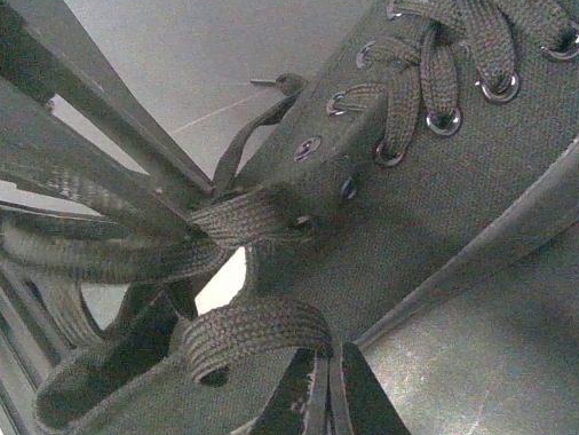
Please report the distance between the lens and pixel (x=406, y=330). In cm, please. 15.1 centimetres
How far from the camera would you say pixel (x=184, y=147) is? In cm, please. 23.4 centimetres
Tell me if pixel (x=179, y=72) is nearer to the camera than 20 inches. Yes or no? yes
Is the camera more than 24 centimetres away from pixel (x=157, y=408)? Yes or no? no
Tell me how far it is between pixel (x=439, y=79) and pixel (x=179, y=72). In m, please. 0.176 metres
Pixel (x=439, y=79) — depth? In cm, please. 10.9 centimetres
